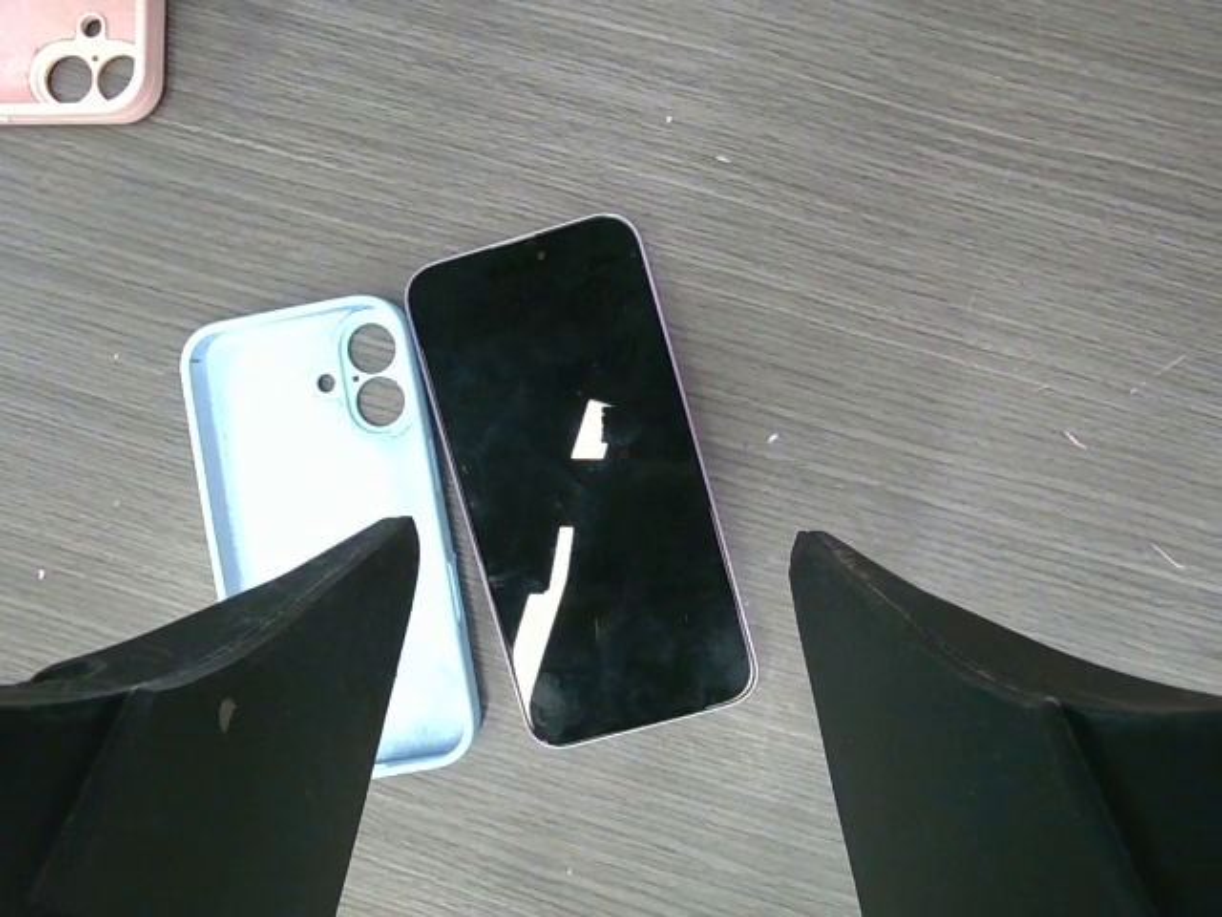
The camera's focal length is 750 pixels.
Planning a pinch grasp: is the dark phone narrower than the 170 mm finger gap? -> Yes.
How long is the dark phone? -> 158 mm or so.
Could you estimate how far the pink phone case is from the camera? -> It's about 246 mm away.
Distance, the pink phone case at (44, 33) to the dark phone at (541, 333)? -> I'd say 194 mm.
